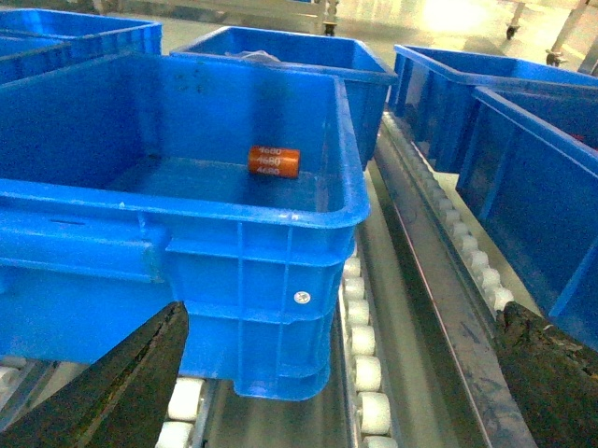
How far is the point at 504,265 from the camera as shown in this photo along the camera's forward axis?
0.517m

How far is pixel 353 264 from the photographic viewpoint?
1.483 ft

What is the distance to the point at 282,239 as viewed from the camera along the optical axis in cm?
20.2

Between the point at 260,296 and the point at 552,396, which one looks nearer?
the point at 552,396

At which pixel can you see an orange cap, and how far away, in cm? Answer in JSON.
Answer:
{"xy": [273, 161], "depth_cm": 57.4}

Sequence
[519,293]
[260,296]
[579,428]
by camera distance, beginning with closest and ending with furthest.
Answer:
1. [579,428]
2. [260,296]
3. [519,293]

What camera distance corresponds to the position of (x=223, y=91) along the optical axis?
0.559 meters

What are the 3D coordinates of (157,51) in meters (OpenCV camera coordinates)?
(-0.354, -0.444, 0.911)

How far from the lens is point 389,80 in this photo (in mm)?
575

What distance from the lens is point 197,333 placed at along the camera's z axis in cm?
25.3

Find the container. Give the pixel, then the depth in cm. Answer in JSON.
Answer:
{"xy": [187, 206], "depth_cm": 19.1}

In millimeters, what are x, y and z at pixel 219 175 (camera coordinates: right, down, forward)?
(-131, -91, 589)

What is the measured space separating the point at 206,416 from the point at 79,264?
6.05 inches

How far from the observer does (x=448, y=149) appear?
65.7cm

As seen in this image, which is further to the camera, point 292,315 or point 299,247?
point 292,315

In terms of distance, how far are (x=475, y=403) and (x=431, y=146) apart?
0.518 metres

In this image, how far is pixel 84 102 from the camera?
0.449 meters
